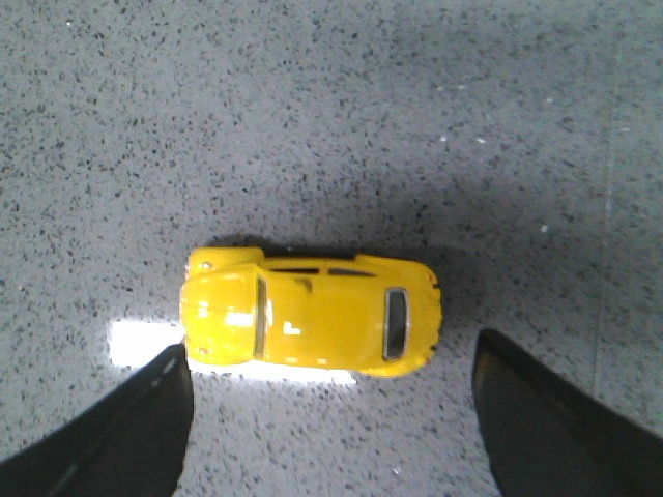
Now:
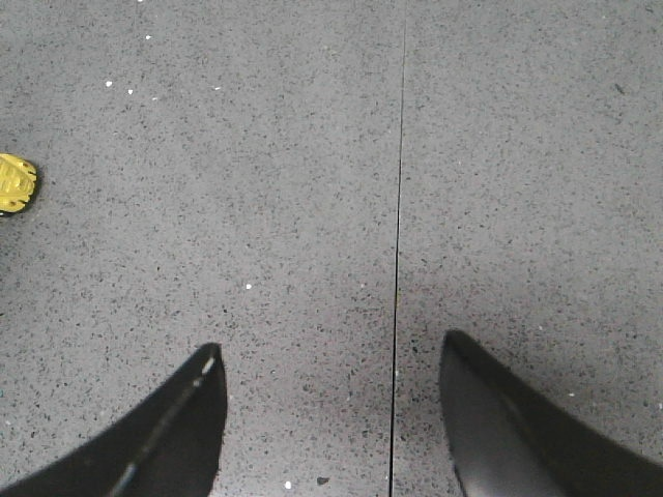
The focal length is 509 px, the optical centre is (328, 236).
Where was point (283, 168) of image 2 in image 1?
[393, 105]
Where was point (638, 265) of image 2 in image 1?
out of view
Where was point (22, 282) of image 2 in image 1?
out of view
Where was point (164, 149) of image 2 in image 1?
[167, 62]
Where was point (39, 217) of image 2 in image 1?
out of view
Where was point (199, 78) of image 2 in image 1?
out of view
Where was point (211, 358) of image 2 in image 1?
on the gripper
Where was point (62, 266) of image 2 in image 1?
[25, 289]
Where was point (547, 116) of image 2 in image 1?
out of view
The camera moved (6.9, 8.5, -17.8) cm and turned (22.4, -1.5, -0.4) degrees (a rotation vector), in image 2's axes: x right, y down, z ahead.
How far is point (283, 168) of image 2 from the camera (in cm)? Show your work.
In image 1: (393, 105)
Lens distortion: small
Corrected for the turn = (393, 105) rotated by (-22.4, 1.5, 0.4) degrees = (405, 308)
Parallax in y = 308 - 168 = 140 px
Pixels from centre = 308 - 236 = 72 px
Depth = (focal length * move down - pixels from centre * move ahead) / parallax = (509 * 8.5 - 72 * (-17.8)) / 140 = (4326.5 - (-1281.6)) / 140 = 5608.1 / 140 = 40.1 cm
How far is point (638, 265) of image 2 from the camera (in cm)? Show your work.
In image 1: out of view, so can't triangulate
Estimated depth ≈ 35.2 cm
